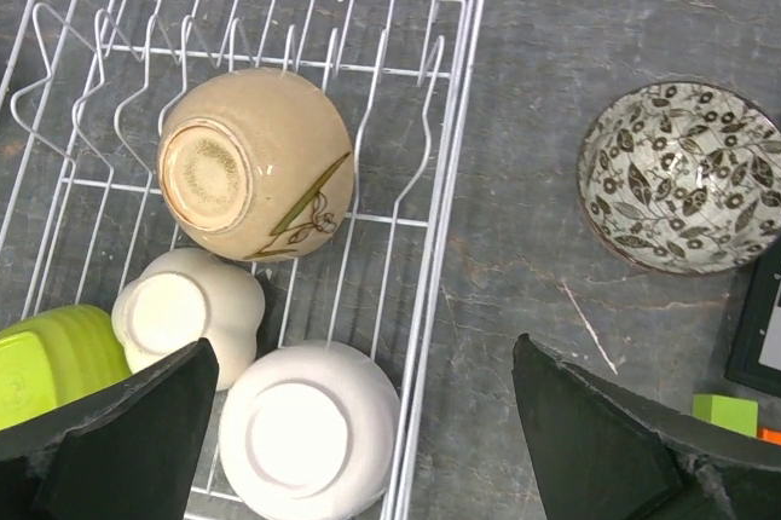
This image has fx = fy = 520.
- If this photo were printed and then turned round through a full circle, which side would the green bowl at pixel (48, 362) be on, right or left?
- Left
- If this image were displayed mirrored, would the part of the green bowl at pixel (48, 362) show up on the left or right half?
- Right
